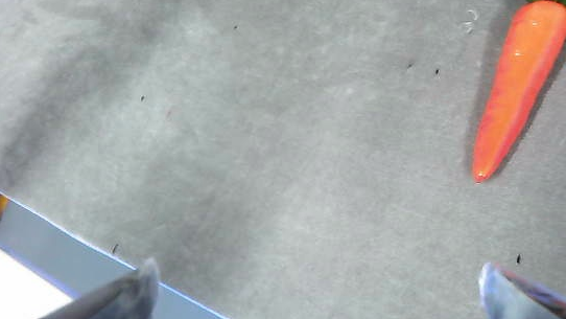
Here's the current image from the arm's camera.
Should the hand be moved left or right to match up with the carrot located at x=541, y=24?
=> For the carrot located at x=541, y=24, it's right.
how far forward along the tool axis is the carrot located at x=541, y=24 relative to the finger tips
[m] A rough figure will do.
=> 0.24 meters.
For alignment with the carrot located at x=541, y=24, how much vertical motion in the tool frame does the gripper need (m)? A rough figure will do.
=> Around 0.06 meters up, I think.
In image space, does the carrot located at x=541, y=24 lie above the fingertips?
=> Yes.
